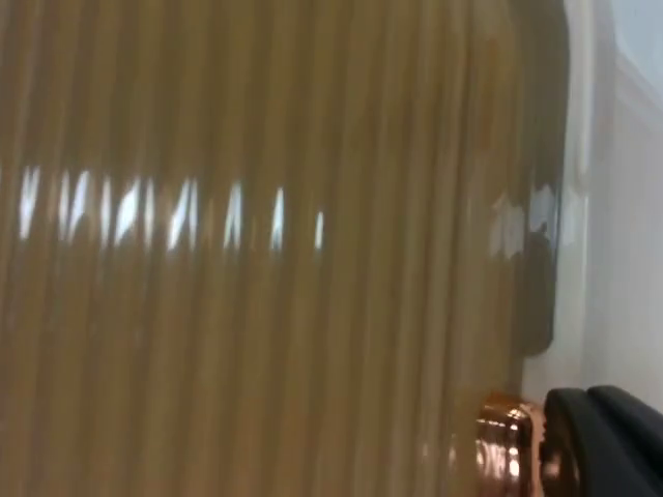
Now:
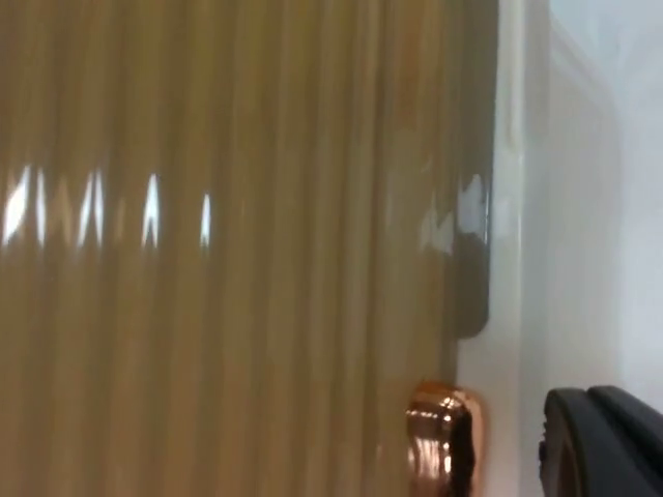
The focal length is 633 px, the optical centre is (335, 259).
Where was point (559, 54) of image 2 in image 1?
[621, 80]
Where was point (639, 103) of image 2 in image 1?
out of view
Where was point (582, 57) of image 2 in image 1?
[643, 83]
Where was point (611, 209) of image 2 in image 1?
out of view
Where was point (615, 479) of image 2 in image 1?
on the gripper
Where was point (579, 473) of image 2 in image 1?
on the gripper
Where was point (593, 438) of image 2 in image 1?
on the gripper
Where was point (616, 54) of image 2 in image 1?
out of view
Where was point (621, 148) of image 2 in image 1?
out of view
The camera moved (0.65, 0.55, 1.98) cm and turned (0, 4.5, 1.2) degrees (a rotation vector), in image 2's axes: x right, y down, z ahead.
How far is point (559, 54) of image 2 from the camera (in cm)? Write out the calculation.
Same point in image 1: (621, 80)
Lens distortion: small
With the camera's turn undone = (621, 80) rotated by (0, -4.5, -1.2) degrees = (559, 80)
Shift in y = 80 - 54 = 26 px
Pixels from centre = 80 - 259 = -179 px
Depth = (focal length * move down - pixels from centre * move ahead) / shift = (633 * 0.55 - (-179) * 1.98) / 26 = (348.15 - (-354.42)) / 26 = 702.57 / 26 = 27.0 cm
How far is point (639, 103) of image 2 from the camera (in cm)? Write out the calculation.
Same point in image 1: out of view, so can't triangulate
Depth by eye: about 24.1 cm
